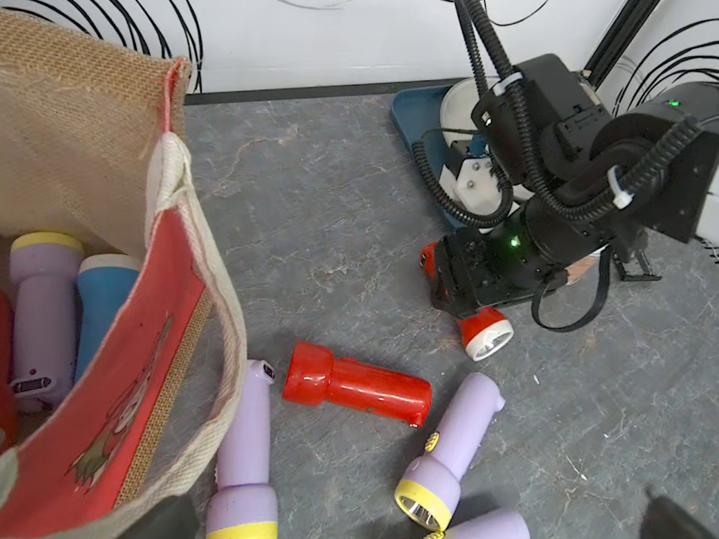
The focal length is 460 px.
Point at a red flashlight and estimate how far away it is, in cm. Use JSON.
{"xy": [322, 378], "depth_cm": 36.5}
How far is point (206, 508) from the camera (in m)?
0.334
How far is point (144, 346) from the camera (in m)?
0.228
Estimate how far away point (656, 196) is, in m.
0.242
